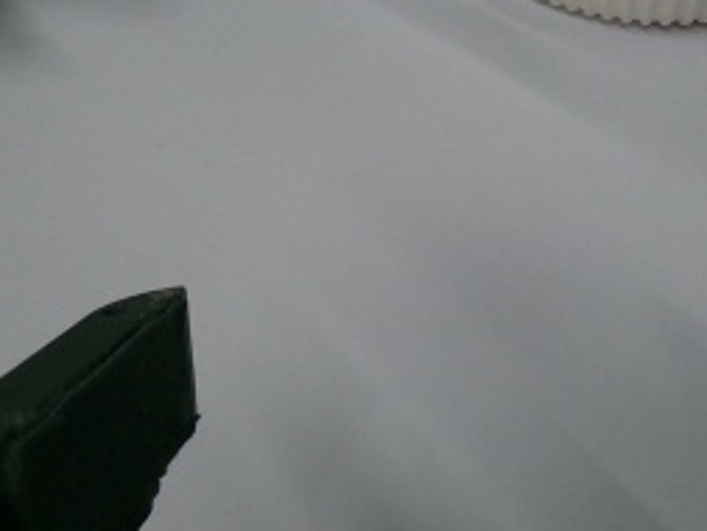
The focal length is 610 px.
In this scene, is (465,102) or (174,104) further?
(174,104)

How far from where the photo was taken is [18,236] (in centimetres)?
20.3

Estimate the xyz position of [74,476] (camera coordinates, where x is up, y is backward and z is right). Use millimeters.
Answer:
(-21, -65, -28)

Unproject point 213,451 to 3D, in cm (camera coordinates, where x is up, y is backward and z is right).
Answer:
(-4.2, -14.3, -3.1)

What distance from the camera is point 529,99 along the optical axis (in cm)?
20.2

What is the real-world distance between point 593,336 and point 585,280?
0.056ft

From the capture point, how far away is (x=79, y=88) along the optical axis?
0.254m

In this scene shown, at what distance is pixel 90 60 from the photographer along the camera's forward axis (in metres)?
0.267

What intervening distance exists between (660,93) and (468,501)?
14.9 centimetres

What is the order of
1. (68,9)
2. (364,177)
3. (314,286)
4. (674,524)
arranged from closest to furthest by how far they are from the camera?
1. (674,524)
2. (314,286)
3. (364,177)
4. (68,9)

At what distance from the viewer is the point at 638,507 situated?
0.116m

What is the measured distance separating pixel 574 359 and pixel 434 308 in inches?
1.46

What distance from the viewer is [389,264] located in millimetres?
168

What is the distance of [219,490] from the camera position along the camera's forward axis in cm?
13.7

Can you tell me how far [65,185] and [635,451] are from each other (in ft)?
0.634

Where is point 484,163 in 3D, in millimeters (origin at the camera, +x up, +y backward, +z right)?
(32, -186, 41)

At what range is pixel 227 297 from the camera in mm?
171

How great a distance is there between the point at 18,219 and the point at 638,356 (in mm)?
192

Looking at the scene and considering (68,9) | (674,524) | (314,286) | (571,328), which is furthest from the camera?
(68,9)

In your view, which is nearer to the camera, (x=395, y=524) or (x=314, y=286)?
(x=395, y=524)

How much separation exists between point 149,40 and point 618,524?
25.5 cm

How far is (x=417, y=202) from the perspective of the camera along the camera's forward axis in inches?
7.11

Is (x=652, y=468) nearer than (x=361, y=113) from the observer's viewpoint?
Yes
